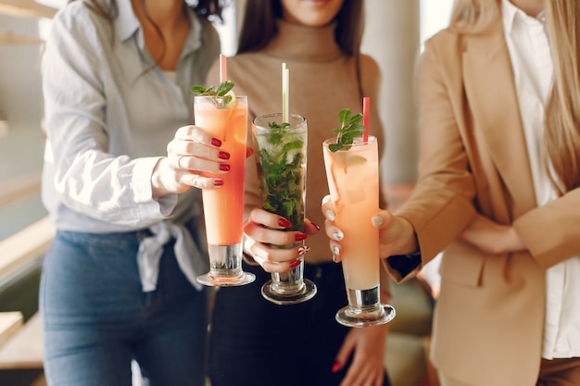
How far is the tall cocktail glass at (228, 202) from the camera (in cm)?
89.4
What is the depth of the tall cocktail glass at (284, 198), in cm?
88.6
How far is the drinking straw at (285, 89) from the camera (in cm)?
88.6
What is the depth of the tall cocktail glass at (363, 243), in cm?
90.9
